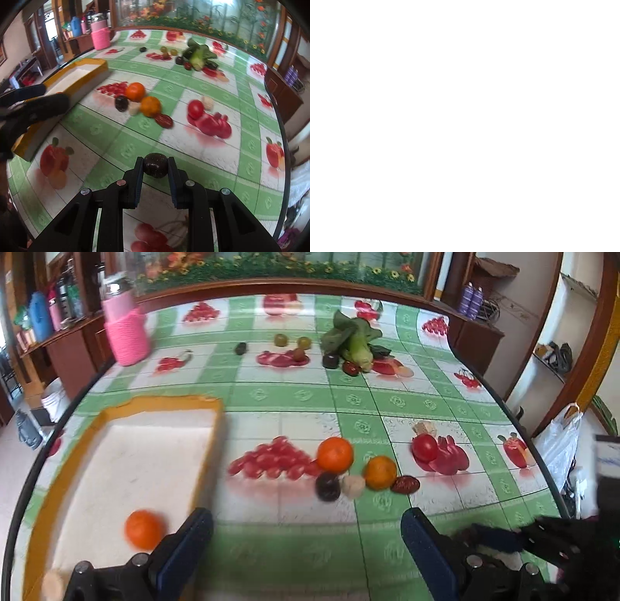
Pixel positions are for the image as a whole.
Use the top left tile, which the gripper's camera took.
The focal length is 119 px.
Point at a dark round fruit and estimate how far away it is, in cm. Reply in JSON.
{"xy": [155, 167], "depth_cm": 10.6}
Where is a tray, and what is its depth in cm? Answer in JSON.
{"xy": [81, 77], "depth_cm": 18.6}
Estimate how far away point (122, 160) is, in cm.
15.0
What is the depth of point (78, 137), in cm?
16.7
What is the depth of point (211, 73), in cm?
28.4
